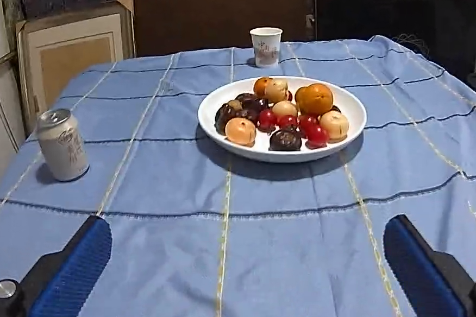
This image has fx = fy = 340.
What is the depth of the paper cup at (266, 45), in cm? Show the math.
Actual size ≈ 9.0 cm
Edge pixels: (266, 27), (266, 66)
Size in the image = 66 - 27 = 39 px
Distance from the camera = focal length × actual size / size in the image = 340 × 9.0 / 39 = 78.5 cm
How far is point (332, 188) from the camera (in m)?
0.396
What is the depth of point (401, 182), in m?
0.391
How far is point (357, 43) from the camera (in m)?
0.894
